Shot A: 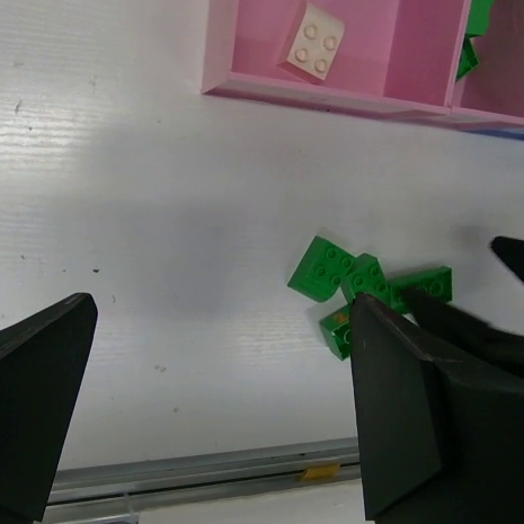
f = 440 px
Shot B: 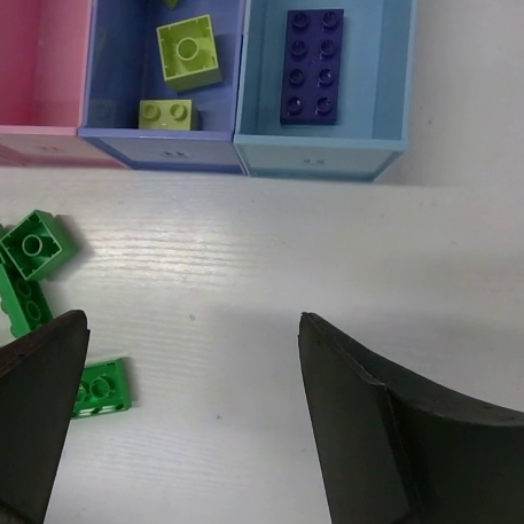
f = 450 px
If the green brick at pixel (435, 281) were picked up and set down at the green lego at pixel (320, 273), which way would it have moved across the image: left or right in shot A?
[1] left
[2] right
[1]
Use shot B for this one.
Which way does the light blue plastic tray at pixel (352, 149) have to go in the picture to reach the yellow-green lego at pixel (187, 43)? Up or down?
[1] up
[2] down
[1]
